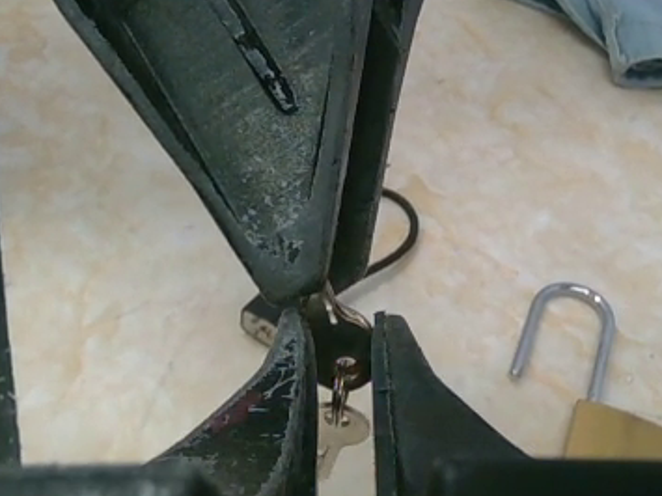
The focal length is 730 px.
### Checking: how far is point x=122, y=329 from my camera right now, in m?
0.374

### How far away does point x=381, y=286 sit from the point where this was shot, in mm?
406

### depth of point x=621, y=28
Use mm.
560

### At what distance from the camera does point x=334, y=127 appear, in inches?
5.2

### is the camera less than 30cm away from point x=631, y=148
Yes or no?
No

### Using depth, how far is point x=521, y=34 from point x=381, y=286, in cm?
32.1

